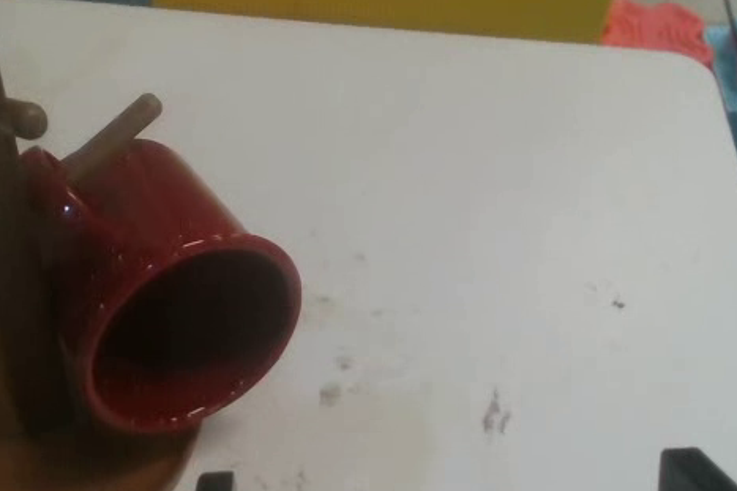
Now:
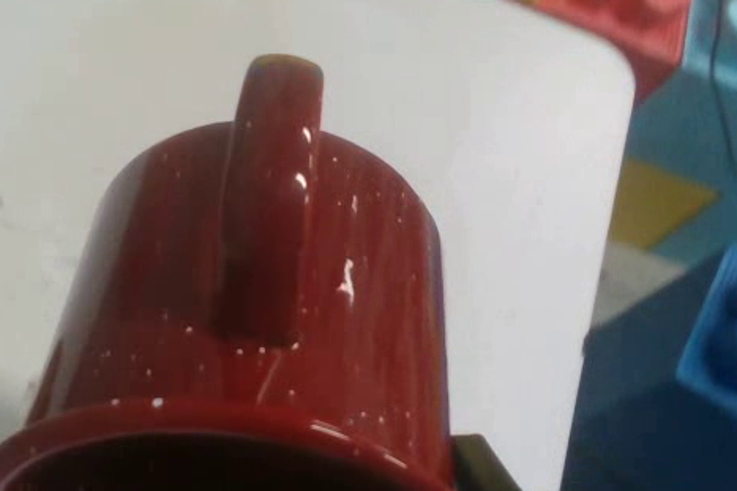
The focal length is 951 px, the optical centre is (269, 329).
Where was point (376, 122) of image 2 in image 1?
[518, 148]
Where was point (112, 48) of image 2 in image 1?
[293, 151]
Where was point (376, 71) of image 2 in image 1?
[503, 115]
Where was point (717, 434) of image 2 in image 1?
out of view
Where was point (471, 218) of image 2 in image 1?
[628, 194]
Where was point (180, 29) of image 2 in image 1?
[339, 126]
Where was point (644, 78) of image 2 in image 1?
hidden
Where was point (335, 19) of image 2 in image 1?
[455, 90]
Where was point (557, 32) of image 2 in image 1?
[635, 55]
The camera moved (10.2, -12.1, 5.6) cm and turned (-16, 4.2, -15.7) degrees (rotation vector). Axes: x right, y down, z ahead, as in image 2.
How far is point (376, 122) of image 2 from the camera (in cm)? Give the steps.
In image 1: (518, 148)
Lens distortion: small
Corrected for the turn = (518, 148) rotated by (16, -4.2, 15.7) degrees = (543, -67)
Shift in y = -67 − 122 = -189 px
Pixels from centre = -67 − 329 = -396 px
Depth = (focal length × move down − pixels from centre × move ahead) ÷ shift = (951 × (-12.1) − (-396) × 5.6) ÷ (-189) = (-11507.1 − (-2217.6)) ÷ (-189) = -9289.5 ÷ (-189) = 49.2 cm
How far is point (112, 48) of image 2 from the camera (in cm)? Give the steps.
In image 1: (293, 151)
Lens distortion: small
Corrected for the turn = (293, 151) rotated by (16, -4.2, 15.7) degrees = (313, -138)
Shift in x = 313 − 112 = 201 px
Pixels from centre = 313 − 269 = 44 px
Depth = (focal length × move right − pixels from centre × move ahead) ÷ shift = (951 × 10.2 − 44 × 5.6) ÷ 201 = (9700.2 − 246.4) ÷ 201 = 9453.8 ÷ 201 = 47.0 cm
